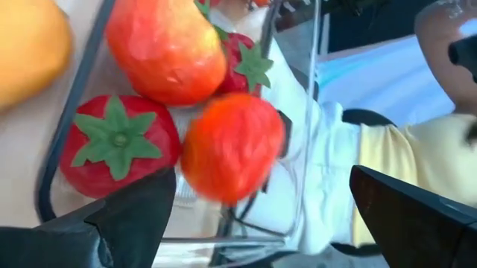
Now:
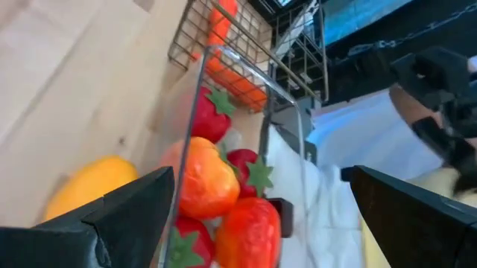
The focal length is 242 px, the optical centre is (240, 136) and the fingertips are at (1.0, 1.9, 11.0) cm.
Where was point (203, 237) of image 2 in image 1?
[164, 123]
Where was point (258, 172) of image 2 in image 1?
[253, 65]
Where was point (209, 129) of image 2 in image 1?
out of view
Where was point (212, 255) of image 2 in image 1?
[178, 152]
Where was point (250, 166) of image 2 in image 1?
[243, 50]
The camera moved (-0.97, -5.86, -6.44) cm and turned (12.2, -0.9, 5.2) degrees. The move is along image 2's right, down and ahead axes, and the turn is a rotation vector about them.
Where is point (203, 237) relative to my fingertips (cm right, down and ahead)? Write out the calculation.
Same point in image 1: (164, 123)
Lens distortion: small
Corrected for the turn = (164, 123) rotated by (-12.2, 0.9, -5.2) degrees = (169, 182)
Shift in y = 182 − 237 = -55 px
Pixels from centre = 182 − 136 = 46 px
Depth = (focal length × move down − pixels from centre × move ahead) / shift = (242 × (-5.86) − 46 × (-6.44)) / (-55) = (-1418.12 − (-296.24)) / (-55) = -1121.88 / (-55) = 20.4 cm
Right of the camera = (x − centre x) × depth / focal length = (203 − 240) × 20.4 / 242 = -3.1 cm
Down from the camera = (y − centre y) × depth / focal length = (237 − 136) × 20.4 / 242 = 8.5 cm
Offset = (right, down, depth) − fingertips = (-3.1, 8.5, 20.4) − (1.0, 1.9, 11.0) = (-4.1, 6.6, 9.4) cm
Between the fingers? no
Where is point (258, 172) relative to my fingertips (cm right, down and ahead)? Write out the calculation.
Same point in image 1: (253, 65)
Lens distortion: small
Corrected for the turn = (253, 65) rotated by (-12.2, 0.9, -5.2) degrees = (252, 117)
Shift in y = 117 − 172 = -55 px
Pixels from centre = 117 − 136 = -19 px
Depth = (focal length × move down − pixels from centre × move ahead) / shift = (242 × (-5.86) − (-19) × (-6.44)) / (-55) = (-1418.12 − 122.36) / (-55) = -1540.48 / (-55) = 28.0 cm
Right of the camera = (x − centre x) × depth / focal length = (258 − 240) × 28.0 / 242 = 2.1 cm
Down from the camera = (y − centre y) × depth / focal length = (172 − 136) × 28.0 / 242 = 4.2 cm
Offset = (right, down, depth) − fingertips = (2.1, 4.2, 28.0) − (1.0, 1.9, 11.0) = (1.1, 2.3, 17.0) cm
Between the fingers? no
